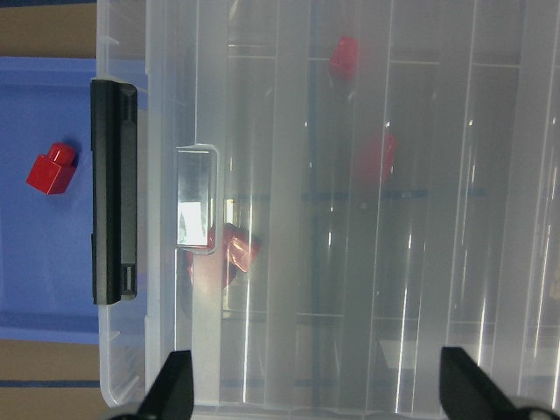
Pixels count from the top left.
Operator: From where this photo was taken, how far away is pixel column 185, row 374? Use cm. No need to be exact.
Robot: ~14cm
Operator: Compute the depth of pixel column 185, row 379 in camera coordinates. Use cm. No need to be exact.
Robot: ~14cm
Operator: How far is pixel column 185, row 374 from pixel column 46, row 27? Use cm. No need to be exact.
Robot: ~49cm
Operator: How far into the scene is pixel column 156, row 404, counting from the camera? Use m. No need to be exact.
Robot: ~0.11m
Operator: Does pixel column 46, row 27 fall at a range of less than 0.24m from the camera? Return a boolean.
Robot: false
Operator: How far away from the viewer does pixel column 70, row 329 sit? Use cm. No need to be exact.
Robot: ~49cm
